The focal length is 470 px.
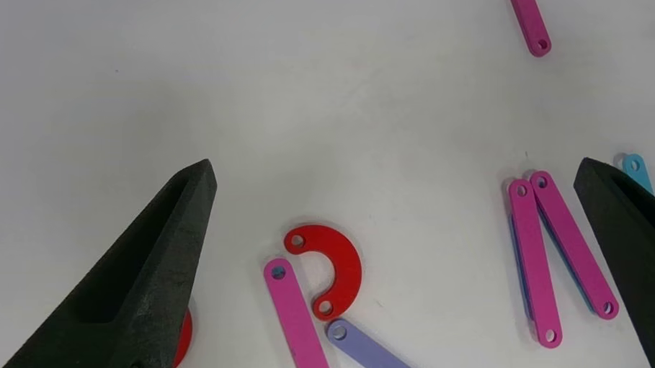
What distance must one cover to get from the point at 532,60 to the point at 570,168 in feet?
0.324

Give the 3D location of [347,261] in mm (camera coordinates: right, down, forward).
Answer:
(15, 56, 332)

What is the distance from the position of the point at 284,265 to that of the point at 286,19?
0.625 ft

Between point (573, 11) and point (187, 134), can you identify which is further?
point (573, 11)

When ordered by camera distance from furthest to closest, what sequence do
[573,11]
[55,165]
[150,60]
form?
[573,11] > [150,60] > [55,165]

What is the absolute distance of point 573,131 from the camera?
0.382 m

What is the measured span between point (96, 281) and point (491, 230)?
320 mm

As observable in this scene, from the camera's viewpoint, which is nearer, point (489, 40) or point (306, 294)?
point (306, 294)

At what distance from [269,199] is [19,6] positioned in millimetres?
221

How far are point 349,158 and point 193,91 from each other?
12.4 cm

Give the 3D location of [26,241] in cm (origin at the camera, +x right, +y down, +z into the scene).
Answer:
(-19.4, 3.8, 31.3)

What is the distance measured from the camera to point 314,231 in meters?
0.334

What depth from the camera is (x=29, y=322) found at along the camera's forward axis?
0.998 ft

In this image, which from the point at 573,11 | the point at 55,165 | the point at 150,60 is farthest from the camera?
the point at 573,11

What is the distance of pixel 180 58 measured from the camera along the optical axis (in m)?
0.351

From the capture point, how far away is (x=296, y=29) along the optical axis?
36.8 cm

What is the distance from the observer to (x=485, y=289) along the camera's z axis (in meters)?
0.346

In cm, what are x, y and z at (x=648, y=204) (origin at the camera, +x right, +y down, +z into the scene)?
(7.1, 0.5, 9.7)

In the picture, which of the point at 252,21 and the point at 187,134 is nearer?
the point at 187,134

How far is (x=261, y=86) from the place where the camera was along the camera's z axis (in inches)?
13.96

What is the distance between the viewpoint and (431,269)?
34.4 centimetres

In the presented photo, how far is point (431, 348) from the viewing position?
1.093ft

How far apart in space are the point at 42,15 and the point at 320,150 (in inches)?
8.57
